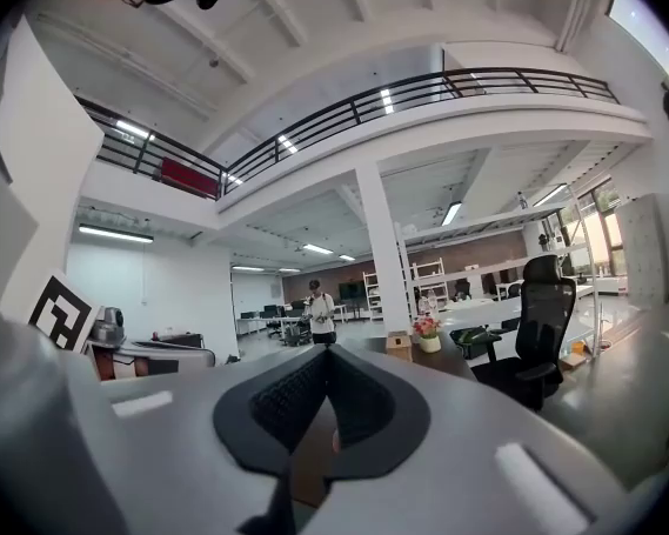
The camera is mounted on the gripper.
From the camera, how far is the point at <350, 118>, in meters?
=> 1.645 meters
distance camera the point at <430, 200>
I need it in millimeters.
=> 2664 millimeters
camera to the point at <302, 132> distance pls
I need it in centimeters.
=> 189.6 centimeters
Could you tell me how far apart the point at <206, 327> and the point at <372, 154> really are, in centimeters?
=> 370.5 centimeters
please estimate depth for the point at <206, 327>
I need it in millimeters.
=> 2761 millimeters
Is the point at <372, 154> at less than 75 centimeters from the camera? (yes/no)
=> no
